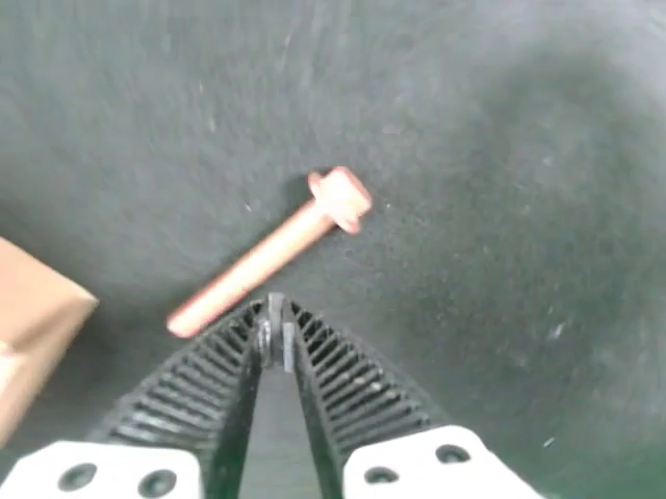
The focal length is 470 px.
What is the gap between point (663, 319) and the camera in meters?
0.16

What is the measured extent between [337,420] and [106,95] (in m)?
0.12

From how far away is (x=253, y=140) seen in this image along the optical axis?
148mm

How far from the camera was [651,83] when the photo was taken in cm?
13.7

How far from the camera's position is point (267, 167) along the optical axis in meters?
0.15

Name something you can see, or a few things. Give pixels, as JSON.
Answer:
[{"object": "bolt", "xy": [273, 255]}]

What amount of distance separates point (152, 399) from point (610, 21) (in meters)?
0.15

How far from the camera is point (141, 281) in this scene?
160 millimetres

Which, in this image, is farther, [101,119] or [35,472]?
[101,119]

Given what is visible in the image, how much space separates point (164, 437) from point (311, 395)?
0.091 ft

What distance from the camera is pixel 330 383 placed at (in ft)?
0.31

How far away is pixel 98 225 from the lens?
15.5cm

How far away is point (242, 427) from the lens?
0.10 m

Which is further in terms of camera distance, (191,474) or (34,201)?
(34,201)

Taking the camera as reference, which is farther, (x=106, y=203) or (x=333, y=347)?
(x=106, y=203)

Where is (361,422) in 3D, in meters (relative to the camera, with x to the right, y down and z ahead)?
(0.007, 0.032, 0.084)

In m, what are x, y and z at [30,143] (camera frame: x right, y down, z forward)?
(-0.091, -0.030, 0.147)

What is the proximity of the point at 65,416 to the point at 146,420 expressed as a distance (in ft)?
0.38
